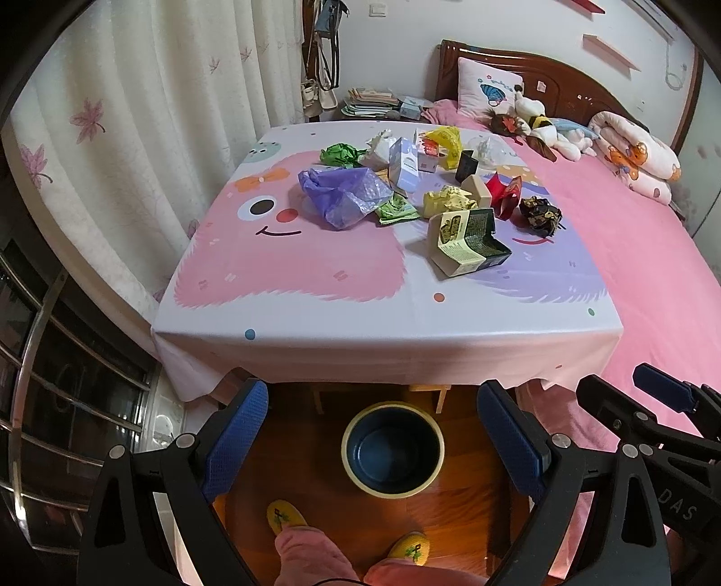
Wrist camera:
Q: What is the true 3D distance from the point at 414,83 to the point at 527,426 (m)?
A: 1.800 m
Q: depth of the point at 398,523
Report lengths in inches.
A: 23.7 in
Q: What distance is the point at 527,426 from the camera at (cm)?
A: 8.0 cm
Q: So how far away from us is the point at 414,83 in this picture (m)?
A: 1.238 m
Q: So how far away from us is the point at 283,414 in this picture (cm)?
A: 79.1 cm
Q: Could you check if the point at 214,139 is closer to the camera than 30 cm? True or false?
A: false
